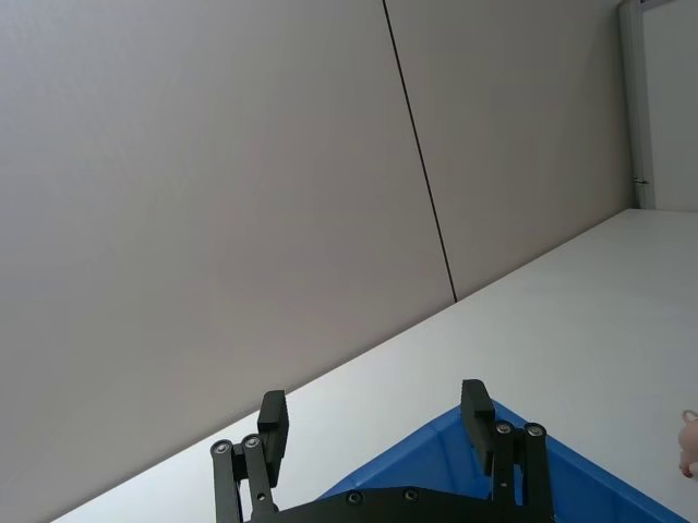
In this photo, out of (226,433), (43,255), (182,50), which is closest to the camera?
(43,255)

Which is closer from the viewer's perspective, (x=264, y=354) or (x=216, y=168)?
(x=216, y=168)

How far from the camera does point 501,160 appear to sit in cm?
64.6

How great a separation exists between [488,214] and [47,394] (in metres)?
0.591

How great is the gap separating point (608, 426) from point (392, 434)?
0.640 feet

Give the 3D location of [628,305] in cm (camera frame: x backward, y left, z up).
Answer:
(-53.4, -34.9, -6.4)

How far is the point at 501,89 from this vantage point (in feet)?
2.042

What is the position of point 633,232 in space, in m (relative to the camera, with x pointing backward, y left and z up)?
(-0.709, -0.470, 0.037)

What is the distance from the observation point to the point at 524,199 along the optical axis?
681 millimetres

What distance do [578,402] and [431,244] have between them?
27.7cm

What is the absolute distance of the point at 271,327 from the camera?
20.18 inches

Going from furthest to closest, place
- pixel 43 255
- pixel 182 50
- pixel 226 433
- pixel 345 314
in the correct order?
pixel 345 314
pixel 226 433
pixel 182 50
pixel 43 255

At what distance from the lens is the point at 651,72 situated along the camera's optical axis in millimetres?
674

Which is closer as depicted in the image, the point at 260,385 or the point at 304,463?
the point at 304,463

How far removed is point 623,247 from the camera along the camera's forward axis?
674 millimetres

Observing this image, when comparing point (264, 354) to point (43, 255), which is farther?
point (264, 354)

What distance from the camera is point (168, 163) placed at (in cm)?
44.6

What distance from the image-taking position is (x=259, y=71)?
0.475m

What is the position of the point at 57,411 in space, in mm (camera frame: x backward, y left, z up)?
(-420, 290, -155)

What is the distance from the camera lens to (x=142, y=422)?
0.455m

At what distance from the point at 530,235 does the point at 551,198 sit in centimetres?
7.2

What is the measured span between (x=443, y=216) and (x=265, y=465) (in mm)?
513

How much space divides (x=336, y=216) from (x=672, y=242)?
520 mm
